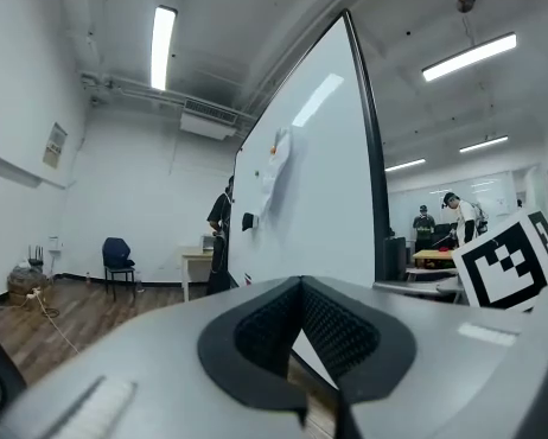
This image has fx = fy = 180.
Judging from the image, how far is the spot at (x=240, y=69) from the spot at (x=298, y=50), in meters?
approx. 0.92 metres
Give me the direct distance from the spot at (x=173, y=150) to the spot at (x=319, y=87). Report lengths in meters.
approx. 3.45 metres
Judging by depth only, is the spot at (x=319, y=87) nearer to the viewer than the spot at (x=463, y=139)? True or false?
true
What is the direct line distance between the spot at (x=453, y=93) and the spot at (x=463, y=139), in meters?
approx. 2.40 metres
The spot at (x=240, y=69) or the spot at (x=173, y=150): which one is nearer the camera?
the spot at (x=240, y=69)
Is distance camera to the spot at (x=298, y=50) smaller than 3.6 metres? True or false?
true
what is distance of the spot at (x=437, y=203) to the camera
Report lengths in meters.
approx. 3.90 metres
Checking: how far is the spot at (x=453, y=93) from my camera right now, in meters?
approx. 1.79 metres
